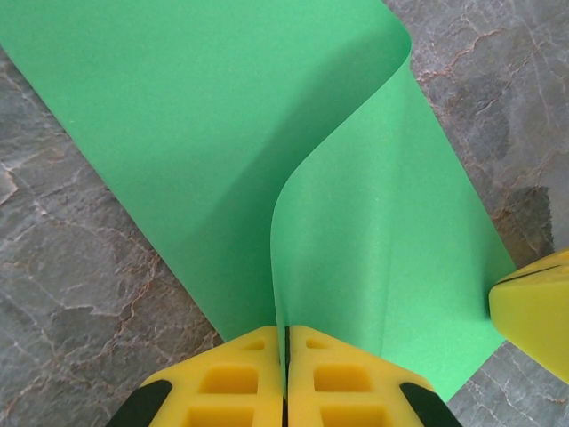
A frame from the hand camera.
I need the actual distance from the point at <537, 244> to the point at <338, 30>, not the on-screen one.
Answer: They're about 10.6 centimetres apart.
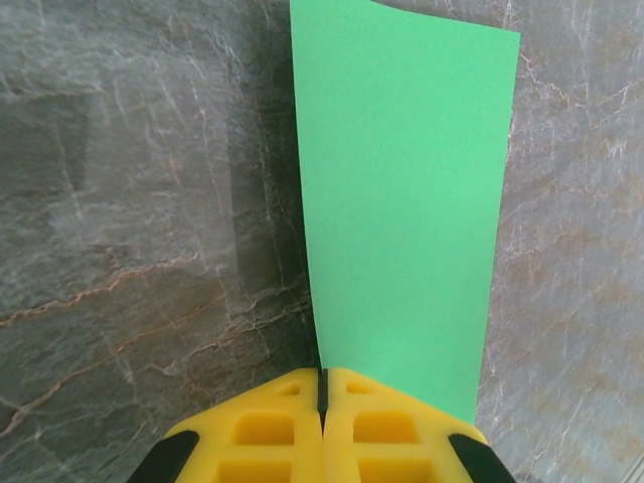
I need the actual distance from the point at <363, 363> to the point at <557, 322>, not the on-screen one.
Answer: They're about 16.0 centimetres apart.
